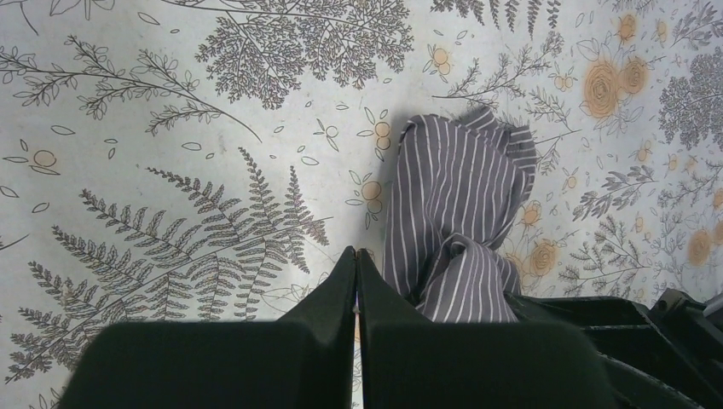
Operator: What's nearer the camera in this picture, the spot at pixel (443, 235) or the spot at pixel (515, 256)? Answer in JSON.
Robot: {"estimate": "spot at pixel (443, 235)"}
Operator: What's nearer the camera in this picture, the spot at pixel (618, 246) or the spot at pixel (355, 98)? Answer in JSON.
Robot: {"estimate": "spot at pixel (355, 98)"}
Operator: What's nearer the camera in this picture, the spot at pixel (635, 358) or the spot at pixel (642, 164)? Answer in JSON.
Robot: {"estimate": "spot at pixel (635, 358)"}
